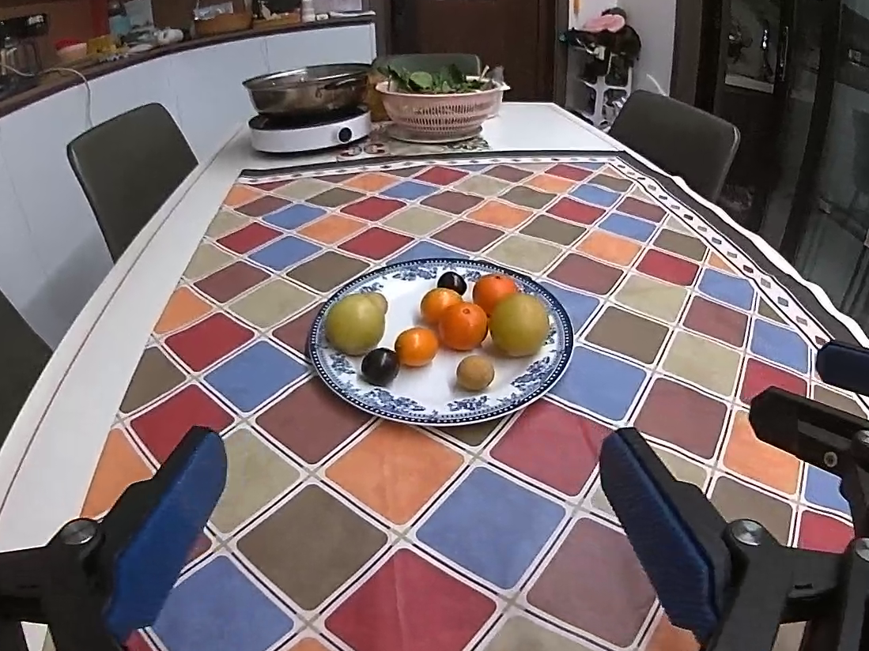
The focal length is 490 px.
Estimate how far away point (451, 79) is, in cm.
96.1
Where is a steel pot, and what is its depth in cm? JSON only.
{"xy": [328, 87], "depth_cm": 79.2}
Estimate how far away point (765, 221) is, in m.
1.47
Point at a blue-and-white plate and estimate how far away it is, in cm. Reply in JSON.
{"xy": [425, 393], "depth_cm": 35.5}
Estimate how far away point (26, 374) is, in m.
0.63
